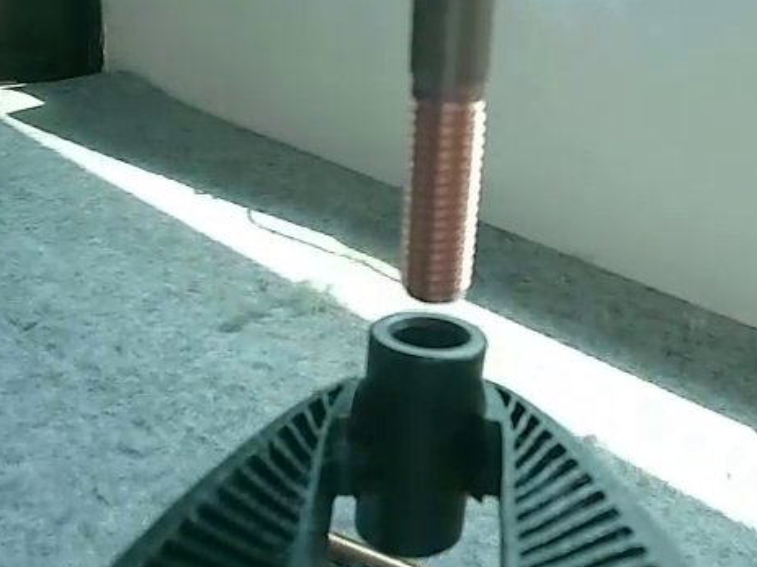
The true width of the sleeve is 0.022 m.
